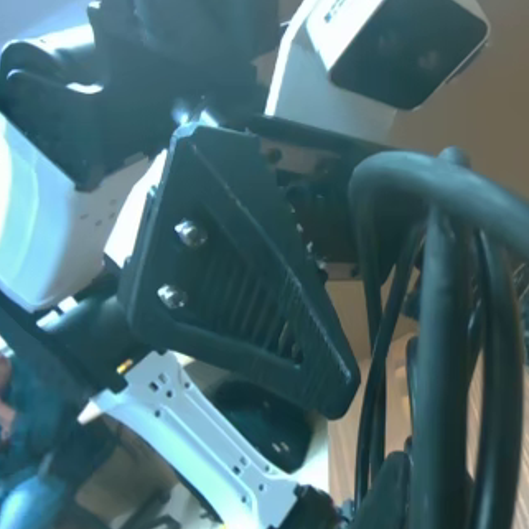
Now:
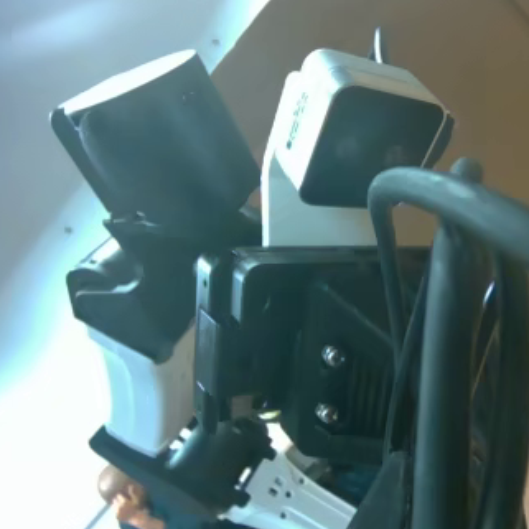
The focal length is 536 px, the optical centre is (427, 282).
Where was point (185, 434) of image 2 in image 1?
[76, 297]
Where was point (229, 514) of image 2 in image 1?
[99, 398]
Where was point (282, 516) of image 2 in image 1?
[156, 414]
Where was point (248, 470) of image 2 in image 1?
[133, 358]
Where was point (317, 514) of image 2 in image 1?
[193, 421]
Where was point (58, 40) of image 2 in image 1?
out of view
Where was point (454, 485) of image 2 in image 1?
on the gripper
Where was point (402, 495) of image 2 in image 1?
on the gripper
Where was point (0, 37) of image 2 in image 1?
out of view
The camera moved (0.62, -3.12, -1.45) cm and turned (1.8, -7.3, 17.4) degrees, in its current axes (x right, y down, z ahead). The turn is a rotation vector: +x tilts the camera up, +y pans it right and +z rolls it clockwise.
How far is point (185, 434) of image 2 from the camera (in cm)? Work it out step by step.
Same point in image 1: (76, 297)
Lens distortion: small
With the camera's turn undone = (76, 297) rotated by (-1.8, 7.3, -17.4) degrees = (186, 400)
Parallax in y = 400 − 434 = -34 px
Pixels from centre = 400 − 282 = 118 px
Depth = (focal length × move down − pixels from centre × move ahead) / parallax = (536 × (-3.12) − 118 × (-1.45)) / (-34) = (-1672.32 − (-171.1)) / (-34) = -1501.22 / (-34) = 44.2 cm
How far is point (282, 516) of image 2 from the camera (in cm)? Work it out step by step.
Same point in image 1: (156, 414)
Lens distortion: small
With the camera's turn undone = (156, 414) rotated by (-1.8, 7.3, -17.4) degrees = (285, 487)
Parallax in y = 487 − 516 = -29 px
Pixels from centre = 487 − 282 = 205 px
Depth = (focal length × move down − pixels from centre × move ahead) / parallax = (536 × (-3.12) − 205 × (-1.45)) / (-29) = (-1672.32 − (-297.25)) / (-29) = -1375.07 / (-29) = 47.4 cm
